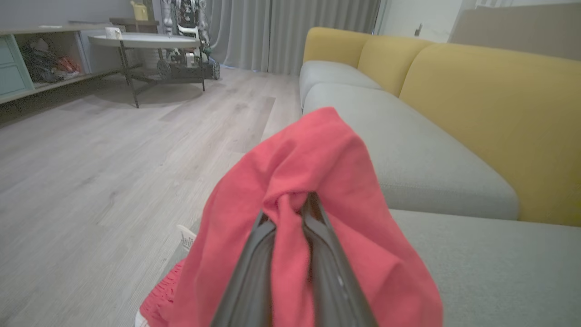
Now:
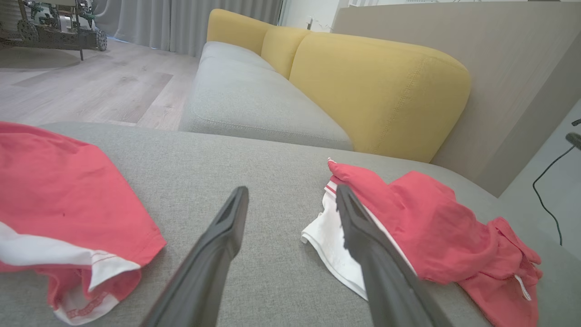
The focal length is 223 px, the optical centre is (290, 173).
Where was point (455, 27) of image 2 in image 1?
out of view
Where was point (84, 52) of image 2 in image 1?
[205, 82]
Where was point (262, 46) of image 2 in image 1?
[360, 58]
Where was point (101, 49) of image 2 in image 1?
[216, 78]
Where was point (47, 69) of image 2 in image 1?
[180, 102]
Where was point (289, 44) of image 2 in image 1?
[400, 59]
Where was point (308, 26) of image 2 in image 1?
[416, 32]
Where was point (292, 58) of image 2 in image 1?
[405, 74]
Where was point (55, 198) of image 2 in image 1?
out of view
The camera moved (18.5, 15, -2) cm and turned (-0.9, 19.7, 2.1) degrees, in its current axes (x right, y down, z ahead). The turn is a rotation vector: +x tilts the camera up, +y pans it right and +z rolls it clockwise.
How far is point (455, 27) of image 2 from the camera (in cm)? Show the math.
In image 1: out of view, so can't triangulate
Depth ≈ 83.2 cm
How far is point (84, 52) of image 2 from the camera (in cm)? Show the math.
In image 1: (205, 82)
Lens distortion: too large to triangulate
Depth ≈ 202.9 cm
